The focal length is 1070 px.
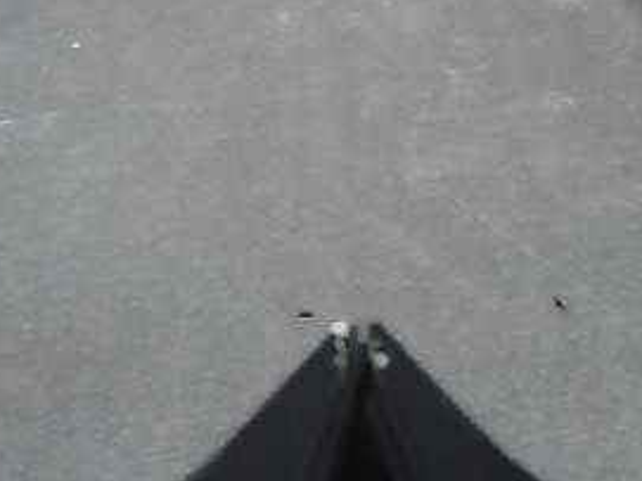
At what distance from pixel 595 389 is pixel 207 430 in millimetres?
101

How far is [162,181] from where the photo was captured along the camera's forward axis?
37.3 cm

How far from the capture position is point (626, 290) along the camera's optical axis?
1.018ft

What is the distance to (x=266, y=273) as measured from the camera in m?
0.329

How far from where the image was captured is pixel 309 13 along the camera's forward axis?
0.466 m

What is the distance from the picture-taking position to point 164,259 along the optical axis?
339 mm

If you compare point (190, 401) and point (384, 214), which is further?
point (384, 214)

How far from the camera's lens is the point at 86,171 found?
381mm

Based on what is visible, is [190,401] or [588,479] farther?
[190,401]

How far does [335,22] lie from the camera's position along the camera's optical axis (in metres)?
0.458

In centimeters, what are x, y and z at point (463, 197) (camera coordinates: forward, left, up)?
(35.2, -4.7, 1.4)

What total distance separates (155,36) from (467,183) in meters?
0.171

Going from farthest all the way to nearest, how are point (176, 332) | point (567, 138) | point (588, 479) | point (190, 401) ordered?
point (567, 138) → point (176, 332) → point (190, 401) → point (588, 479)

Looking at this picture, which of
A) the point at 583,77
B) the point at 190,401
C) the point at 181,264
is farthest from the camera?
the point at 583,77

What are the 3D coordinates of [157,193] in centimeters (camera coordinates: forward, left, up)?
(36.7, 5.5, 1.6)

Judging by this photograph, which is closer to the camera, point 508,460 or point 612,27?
point 508,460

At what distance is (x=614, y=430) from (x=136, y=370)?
128 millimetres

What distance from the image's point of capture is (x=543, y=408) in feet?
0.915

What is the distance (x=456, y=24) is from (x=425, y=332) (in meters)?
0.188

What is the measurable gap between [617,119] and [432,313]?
12.1cm

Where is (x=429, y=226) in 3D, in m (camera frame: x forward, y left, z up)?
(0.341, -0.035, 0.005)

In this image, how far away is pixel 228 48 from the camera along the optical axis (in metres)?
0.445

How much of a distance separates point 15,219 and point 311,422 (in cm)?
27.7
